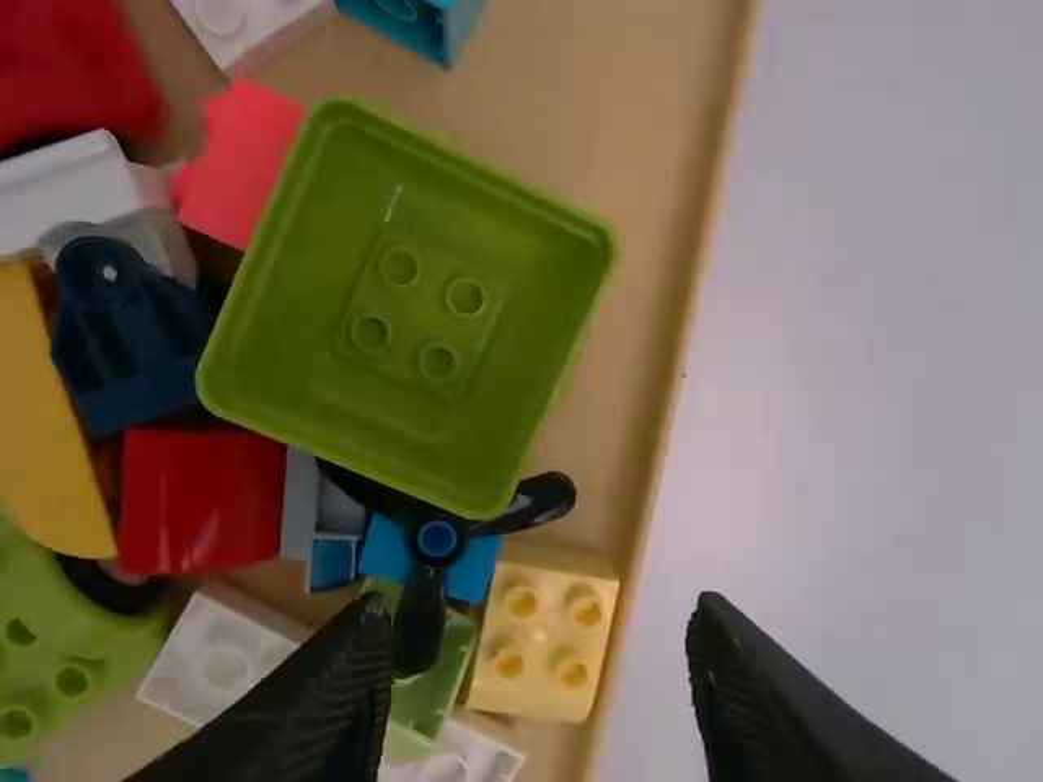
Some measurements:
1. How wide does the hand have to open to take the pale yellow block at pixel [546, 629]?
roughly 33 millimetres
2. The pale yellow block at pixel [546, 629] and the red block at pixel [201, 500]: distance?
roughly 88 millimetres
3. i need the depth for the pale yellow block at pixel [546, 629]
roughly 161 millimetres
